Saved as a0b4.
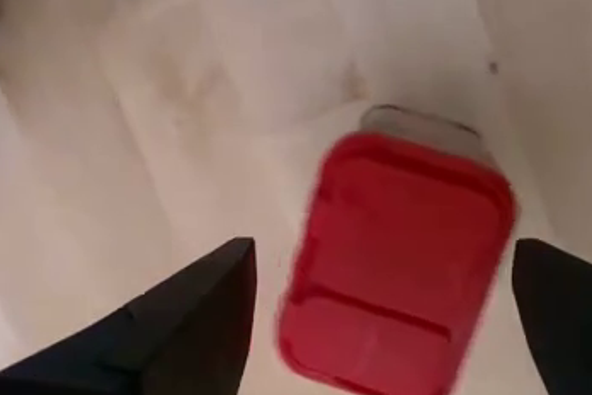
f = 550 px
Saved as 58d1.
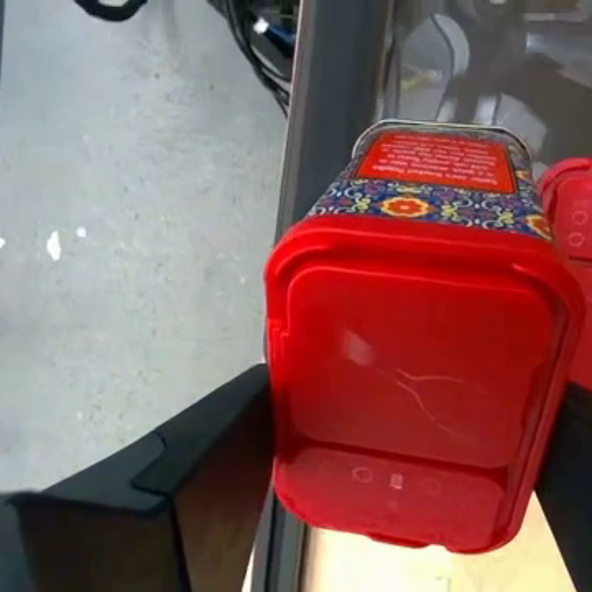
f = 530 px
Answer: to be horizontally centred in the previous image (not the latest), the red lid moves left.
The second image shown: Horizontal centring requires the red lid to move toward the left.
